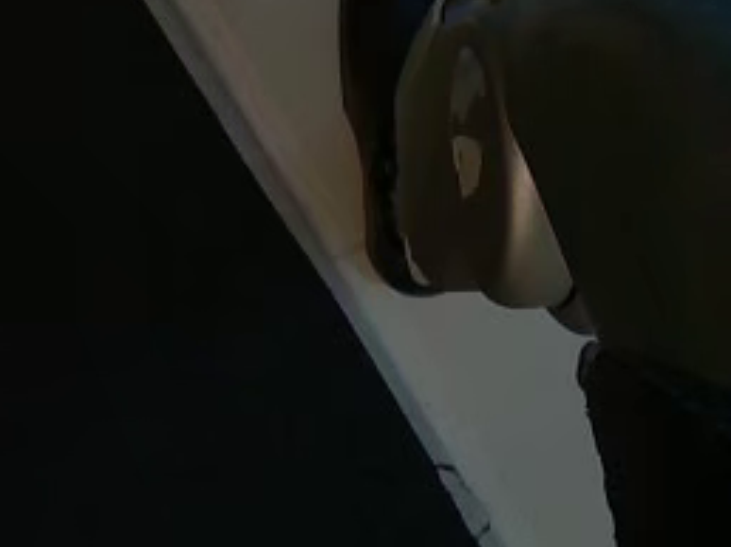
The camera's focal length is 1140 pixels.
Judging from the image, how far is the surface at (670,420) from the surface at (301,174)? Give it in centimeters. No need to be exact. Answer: 51 cm.
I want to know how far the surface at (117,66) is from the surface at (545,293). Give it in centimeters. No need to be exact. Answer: 36 cm.
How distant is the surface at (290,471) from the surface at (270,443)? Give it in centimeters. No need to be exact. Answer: 2 cm.
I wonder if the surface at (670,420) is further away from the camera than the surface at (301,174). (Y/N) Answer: N.
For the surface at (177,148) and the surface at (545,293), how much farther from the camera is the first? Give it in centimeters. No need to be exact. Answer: 31 cm.
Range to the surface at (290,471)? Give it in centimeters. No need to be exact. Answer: 63 cm.
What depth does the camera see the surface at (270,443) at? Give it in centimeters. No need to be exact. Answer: 62 cm.
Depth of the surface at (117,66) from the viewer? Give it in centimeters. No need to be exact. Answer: 57 cm.
